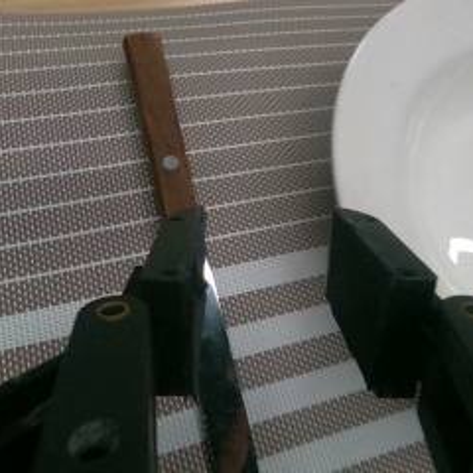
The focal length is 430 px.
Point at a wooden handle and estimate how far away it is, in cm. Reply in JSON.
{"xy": [142, 44], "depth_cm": 18.2}
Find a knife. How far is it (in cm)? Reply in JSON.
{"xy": [229, 440], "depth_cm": 14.5}
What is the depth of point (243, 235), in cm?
17.3
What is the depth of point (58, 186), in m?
0.168
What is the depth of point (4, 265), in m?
0.155
